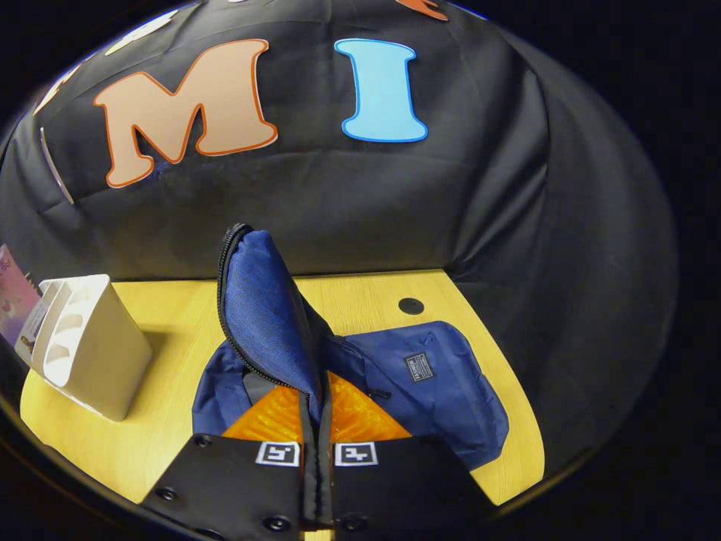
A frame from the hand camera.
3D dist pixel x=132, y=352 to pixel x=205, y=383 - 20.5 cm.
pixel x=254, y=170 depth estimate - 37.4 cm.
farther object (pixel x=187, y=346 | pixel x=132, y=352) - Pixel x=187, y=346.
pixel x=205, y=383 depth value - 23.0 cm.
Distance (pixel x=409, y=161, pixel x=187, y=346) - 59.9 cm.
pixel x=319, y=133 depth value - 35.0 cm.
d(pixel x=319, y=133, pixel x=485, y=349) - 53.4 cm.
